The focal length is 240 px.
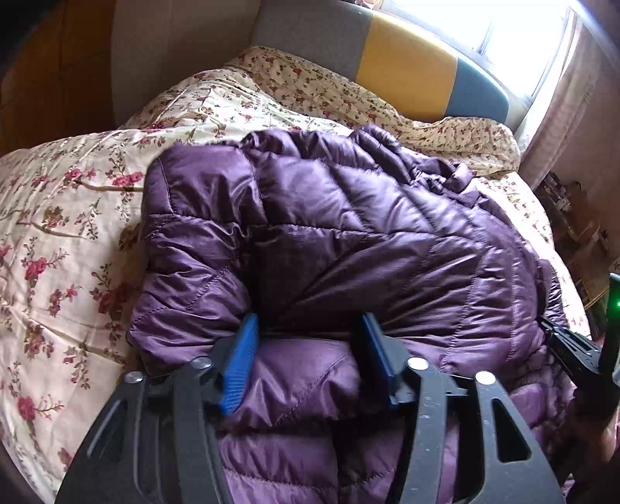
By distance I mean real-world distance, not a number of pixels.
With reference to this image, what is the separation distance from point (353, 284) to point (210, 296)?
7.0cm

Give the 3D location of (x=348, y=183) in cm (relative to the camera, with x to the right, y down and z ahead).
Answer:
(2.5, -5.0, 14.8)

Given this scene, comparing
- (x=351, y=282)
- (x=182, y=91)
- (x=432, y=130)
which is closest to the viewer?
(x=351, y=282)

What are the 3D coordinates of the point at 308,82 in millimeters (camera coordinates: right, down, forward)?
(-3, -573, 618)

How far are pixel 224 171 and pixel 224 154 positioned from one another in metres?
0.022

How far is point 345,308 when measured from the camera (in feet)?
0.394

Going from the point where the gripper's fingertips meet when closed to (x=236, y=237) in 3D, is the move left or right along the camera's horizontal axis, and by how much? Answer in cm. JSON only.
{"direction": "left", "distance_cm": 3.7}

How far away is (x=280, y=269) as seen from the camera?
116 mm

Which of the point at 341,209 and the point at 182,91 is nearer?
the point at 341,209

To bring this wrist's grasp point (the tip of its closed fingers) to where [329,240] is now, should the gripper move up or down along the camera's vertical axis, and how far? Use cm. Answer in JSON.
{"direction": "up", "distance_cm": 4.5}

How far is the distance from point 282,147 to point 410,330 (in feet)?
0.529

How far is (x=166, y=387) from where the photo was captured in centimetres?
6.4

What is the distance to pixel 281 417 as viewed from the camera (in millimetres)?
81

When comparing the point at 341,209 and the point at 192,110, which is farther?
the point at 192,110

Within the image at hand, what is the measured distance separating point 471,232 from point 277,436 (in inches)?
7.52

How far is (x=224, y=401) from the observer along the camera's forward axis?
0.064 m

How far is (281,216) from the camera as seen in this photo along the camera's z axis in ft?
0.392

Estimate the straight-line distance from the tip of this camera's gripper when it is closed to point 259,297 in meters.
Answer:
0.032

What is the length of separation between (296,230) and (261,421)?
8.9cm

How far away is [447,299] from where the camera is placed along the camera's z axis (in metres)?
0.130

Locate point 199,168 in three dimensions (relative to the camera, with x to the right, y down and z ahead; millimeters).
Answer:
(-62, -52, 119)

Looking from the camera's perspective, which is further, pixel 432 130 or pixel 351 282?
pixel 432 130

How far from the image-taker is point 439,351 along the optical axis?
0.114 m

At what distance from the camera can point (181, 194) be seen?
11.1 cm

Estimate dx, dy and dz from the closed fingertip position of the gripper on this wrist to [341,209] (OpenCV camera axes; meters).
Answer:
(0.018, -0.064, 0.001)

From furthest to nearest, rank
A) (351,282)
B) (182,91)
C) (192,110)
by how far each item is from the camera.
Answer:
(182,91) → (192,110) → (351,282)

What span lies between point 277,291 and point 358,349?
0.049 m
